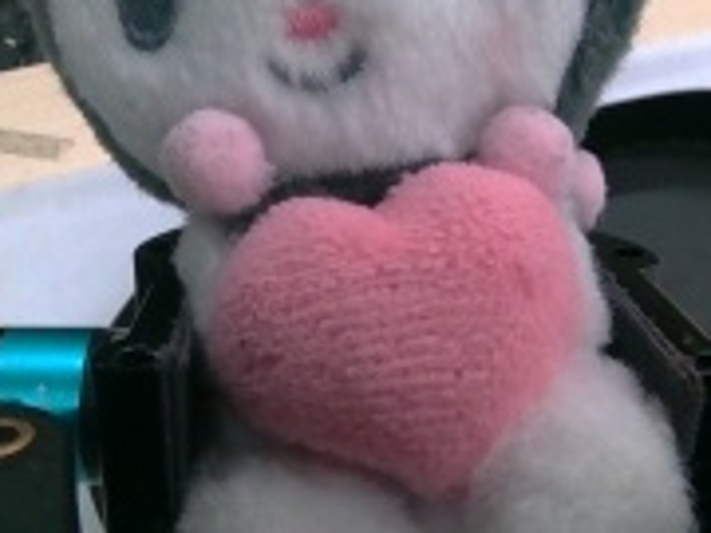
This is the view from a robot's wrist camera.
Say the depth of the point at (171,120). I need it in inches. Use a full sentence.
=> The range from the camera to the point at (171,120) is 3 inches.
Depth to the point at (57,191), please. I need it in inches. Use a full sentence.
=> In camera coordinates, the point at (57,191) has a depth of 13 inches.
I'd like to know the distance between the point at (21,21) and the point at (171,120). I need it in inches. Use a full sentence.
=> The estimated distance from the point at (171,120) to the point at (21,21) is 53 inches.
How far back from the lens is the point at (519,152)? I need it in inches. Use a full sentence.
=> From the look of it, the point at (519,152) is 3 inches from the camera.
Measure the point at (519,152) to the point at (57,191), straight line. I need it in inches. Use a full sentence.
=> The 3D distance between the point at (519,152) and the point at (57,191) comes to 11 inches.
